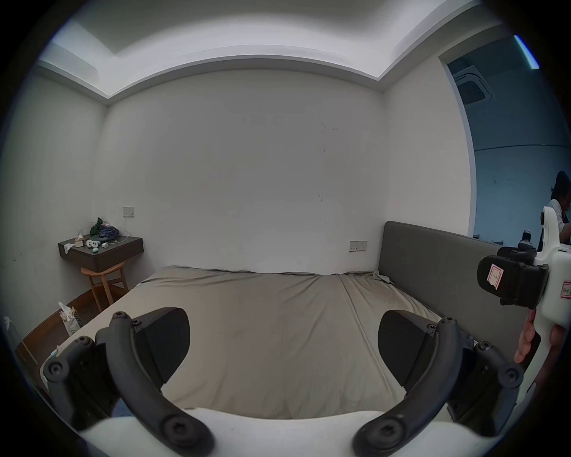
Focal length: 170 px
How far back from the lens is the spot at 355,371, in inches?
17.7 inches
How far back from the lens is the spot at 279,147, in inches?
48.6 inches
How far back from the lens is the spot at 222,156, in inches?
47.4 inches
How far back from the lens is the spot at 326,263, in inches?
55.9 inches
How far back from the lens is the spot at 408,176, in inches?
43.5 inches
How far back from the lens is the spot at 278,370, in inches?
18.9 inches
